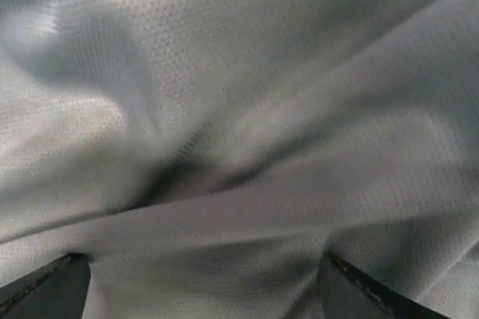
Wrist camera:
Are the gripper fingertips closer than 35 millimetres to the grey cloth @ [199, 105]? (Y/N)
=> N
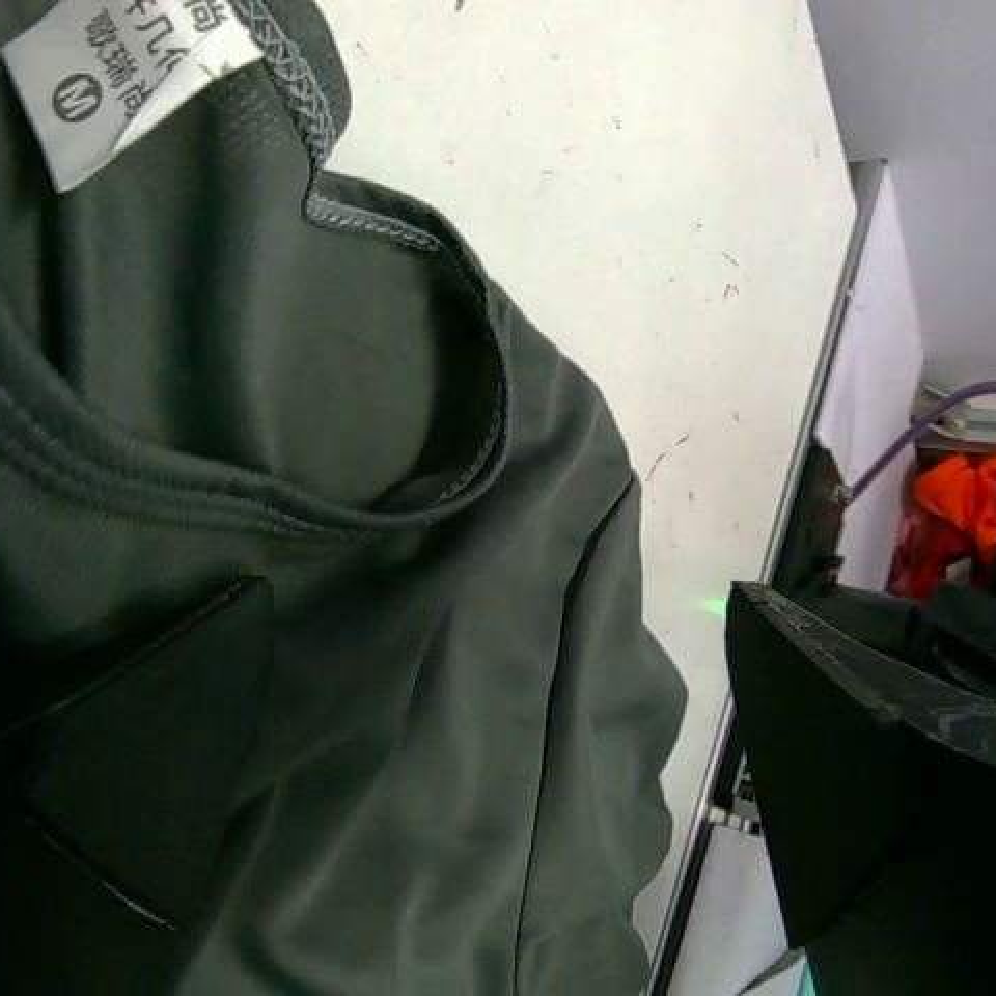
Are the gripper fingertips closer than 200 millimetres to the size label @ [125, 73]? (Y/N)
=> Y
